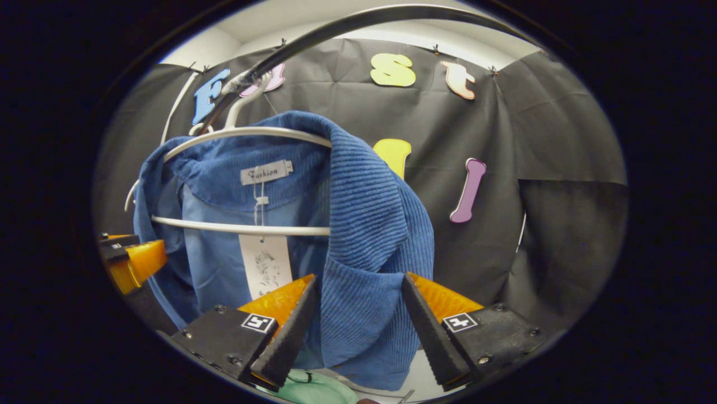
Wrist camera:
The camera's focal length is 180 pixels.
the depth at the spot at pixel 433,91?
56.6 centimetres.
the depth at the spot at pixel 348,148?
10.8 centimetres.
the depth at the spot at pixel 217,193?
13.8 centimetres.
